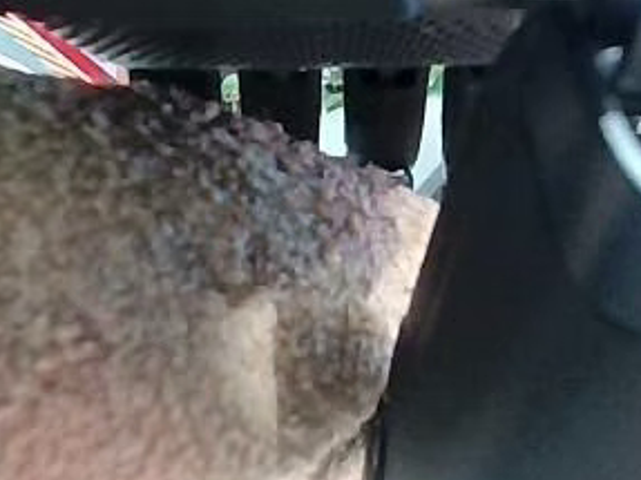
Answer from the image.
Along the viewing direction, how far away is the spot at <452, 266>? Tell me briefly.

63 mm.

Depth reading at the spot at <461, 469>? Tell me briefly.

66 mm.

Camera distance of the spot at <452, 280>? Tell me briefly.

The depth is 63 mm.

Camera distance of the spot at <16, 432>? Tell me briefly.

I'd estimate 66 mm.

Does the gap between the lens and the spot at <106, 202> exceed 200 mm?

No

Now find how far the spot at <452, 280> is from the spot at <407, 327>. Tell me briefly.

Looks like 12 mm.

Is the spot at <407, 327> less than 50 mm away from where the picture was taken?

No

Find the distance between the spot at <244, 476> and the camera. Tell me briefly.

It's roughly 78 mm from the lens.

